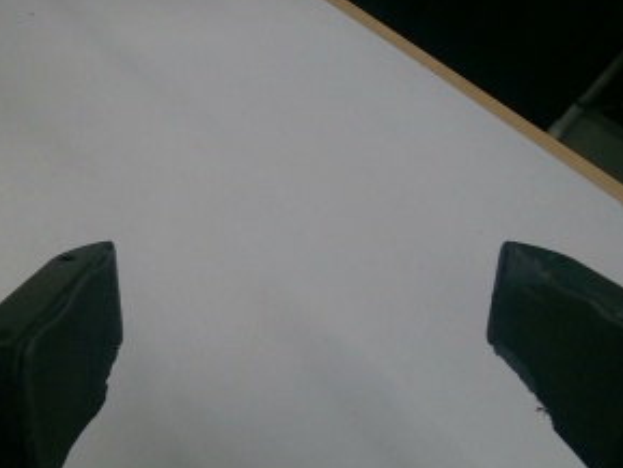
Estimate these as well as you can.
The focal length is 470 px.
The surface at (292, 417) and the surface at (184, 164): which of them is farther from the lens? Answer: the surface at (184, 164)
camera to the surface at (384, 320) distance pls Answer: 206 millimeters
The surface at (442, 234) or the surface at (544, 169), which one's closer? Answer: the surface at (442, 234)
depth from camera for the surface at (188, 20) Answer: 337 millimeters
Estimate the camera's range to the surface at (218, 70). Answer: 302 millimeters
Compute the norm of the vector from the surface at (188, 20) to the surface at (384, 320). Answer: 264 millimeters
